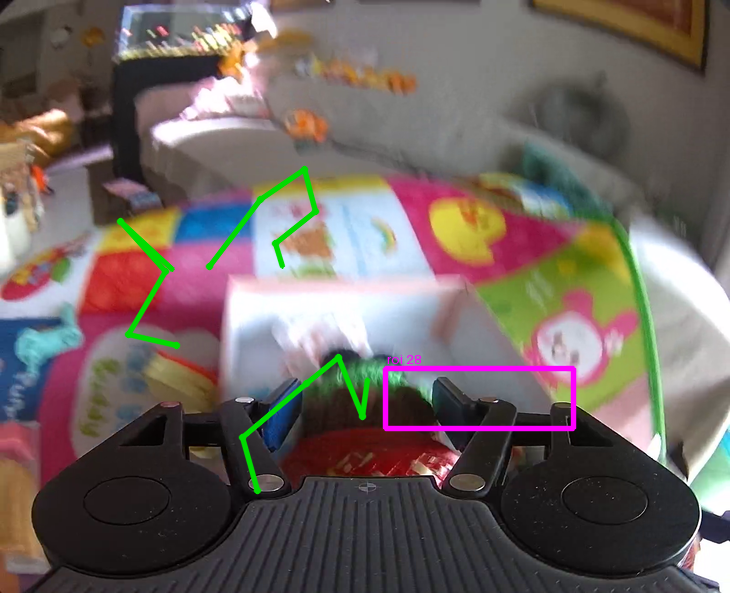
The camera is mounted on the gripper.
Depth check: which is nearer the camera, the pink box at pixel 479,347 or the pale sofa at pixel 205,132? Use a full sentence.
Of the pink box at pixel 479,347 and the pale sofa at pixel 205,132, nearest the camera position is the pink box.
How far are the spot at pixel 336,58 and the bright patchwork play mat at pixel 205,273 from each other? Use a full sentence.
The spot at pixel 336,58 and the bright patchwork play mat at pixel 205,273 sit about 166.1 centimeters from each other.
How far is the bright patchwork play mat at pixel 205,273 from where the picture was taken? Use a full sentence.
The bright patchwork play mat at pixel 205,273 lies at roughly 30.8 centimeters from the camera.
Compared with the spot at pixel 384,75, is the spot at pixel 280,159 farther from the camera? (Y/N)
N
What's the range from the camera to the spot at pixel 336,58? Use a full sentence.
In camera coordinates, the spot at pixel 336,58 has a depth of 143.4 centimeters.
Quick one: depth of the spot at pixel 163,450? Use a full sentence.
The camera depth at the spot at pixel 163,450 is 6.4 centimeters.
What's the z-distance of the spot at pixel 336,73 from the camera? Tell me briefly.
The spot at pixel 336,73 sits 133.5 centimeters from the camera.
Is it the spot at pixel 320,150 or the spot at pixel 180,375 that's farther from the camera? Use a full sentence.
Seen from the camera, of the spot at pixel 320,150 and the spot at pixel 180,375 the further one is the spot at pixel 320,150.
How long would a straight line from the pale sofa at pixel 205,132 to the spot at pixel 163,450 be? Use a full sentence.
The distance of the pale sofa at pixel 205,132 from the spot at pixel 163,450 is about 150.8 centimeters.
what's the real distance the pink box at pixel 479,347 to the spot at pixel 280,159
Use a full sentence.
The actual distance between the pink box at pixel 479,347 and the spot at pixel 280,159 is close to 99.5 centimeters.
